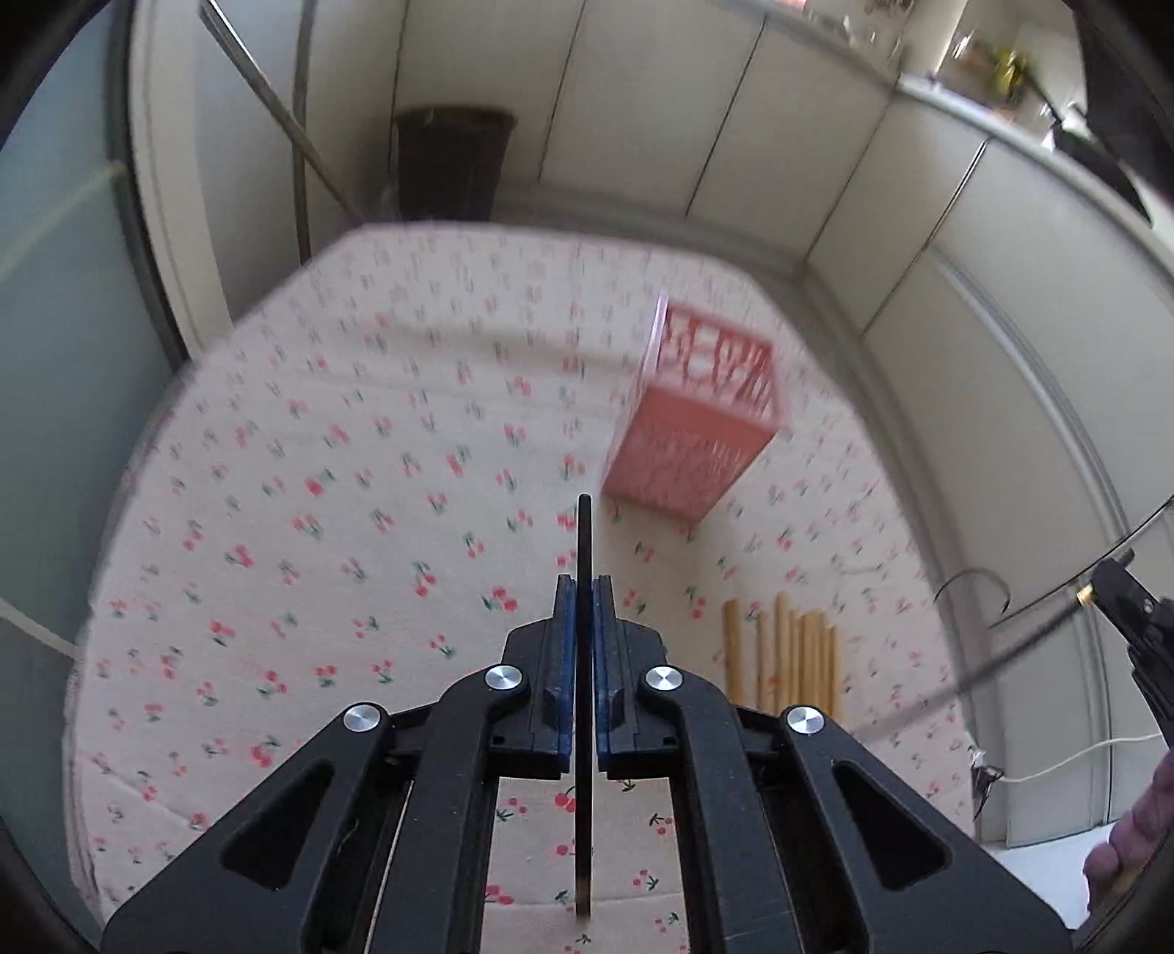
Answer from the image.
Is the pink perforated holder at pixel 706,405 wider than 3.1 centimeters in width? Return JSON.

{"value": true}

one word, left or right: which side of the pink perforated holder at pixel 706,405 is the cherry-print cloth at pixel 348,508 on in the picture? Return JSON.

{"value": "left"}

